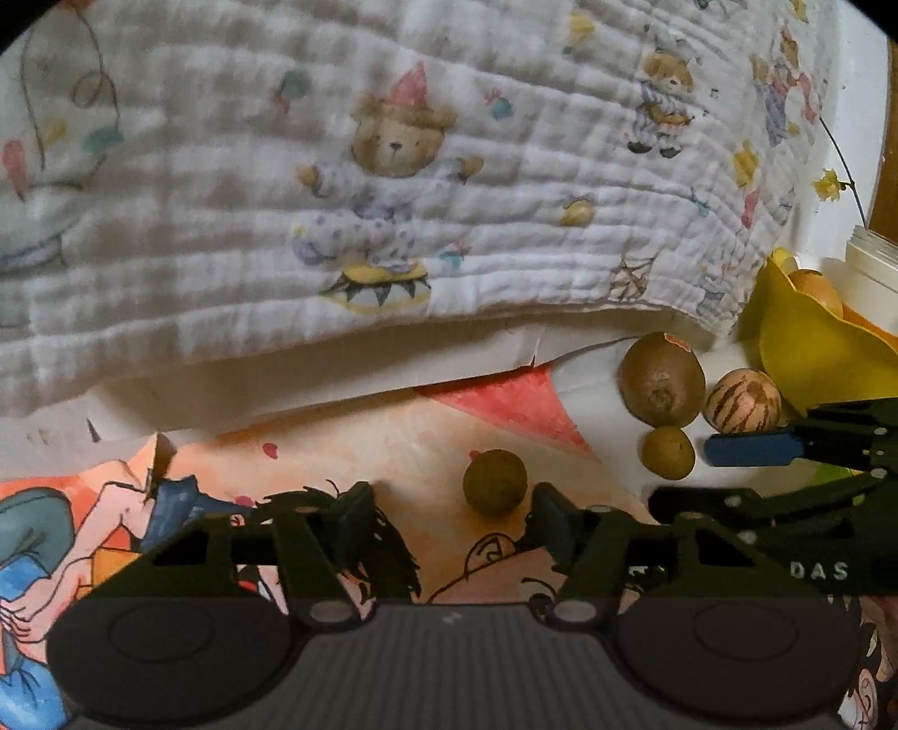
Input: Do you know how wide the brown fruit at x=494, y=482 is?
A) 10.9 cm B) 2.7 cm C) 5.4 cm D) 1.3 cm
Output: B
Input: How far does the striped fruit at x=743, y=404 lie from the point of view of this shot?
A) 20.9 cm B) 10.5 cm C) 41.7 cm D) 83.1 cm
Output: A
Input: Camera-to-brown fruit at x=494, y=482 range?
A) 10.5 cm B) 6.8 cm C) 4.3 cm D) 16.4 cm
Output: D
